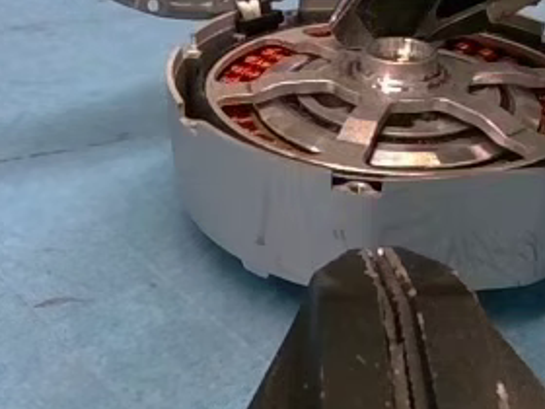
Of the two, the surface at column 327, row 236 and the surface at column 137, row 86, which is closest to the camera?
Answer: surface at column 327, row 236
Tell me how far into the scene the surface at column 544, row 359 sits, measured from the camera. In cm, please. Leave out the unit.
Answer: 14.1
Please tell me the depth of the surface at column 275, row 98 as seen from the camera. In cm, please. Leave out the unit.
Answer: 16.0
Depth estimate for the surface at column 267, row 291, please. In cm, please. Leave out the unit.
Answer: 15.5
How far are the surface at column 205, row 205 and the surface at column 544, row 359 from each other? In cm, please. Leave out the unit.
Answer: 7.1
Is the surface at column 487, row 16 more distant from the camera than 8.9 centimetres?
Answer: yes
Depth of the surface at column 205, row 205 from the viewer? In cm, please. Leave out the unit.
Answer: 15.3
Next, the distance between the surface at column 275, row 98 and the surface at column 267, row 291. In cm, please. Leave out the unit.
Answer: 4.0
